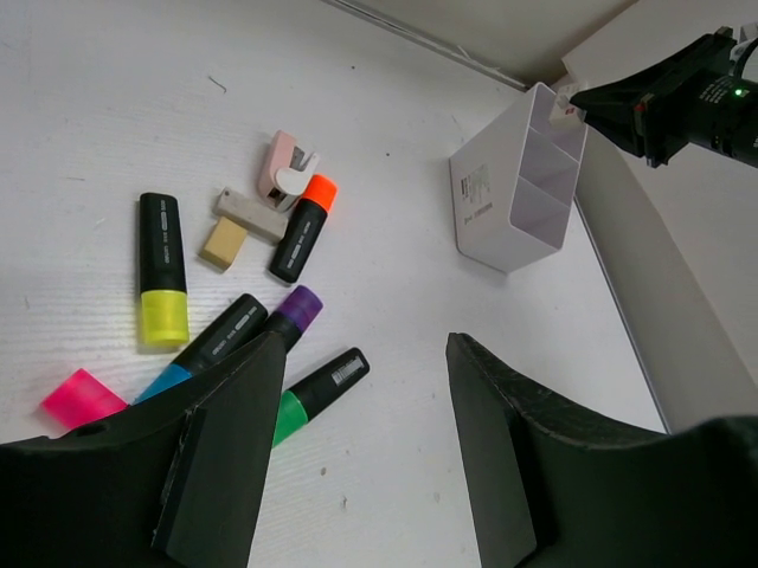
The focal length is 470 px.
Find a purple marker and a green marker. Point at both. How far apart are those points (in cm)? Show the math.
Purple marker: pixel (299, 310), depth ≈ 34.2 cm
Green marker: pixel (327, 383), depth ≈ 33.8 cm
Gap across the image ≈ 5.7 cm
Depth gap = 34.2 − 33.8 = 0.4 cm
Straight-line distance = √(gap across the image² + depth gap²) = √(5.7² + 0.4²) = 5.7 cm
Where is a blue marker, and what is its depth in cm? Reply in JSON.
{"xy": [241, 322], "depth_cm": 31.3}
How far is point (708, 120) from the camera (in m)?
0.373
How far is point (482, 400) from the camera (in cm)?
9.7
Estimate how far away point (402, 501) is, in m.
0.356
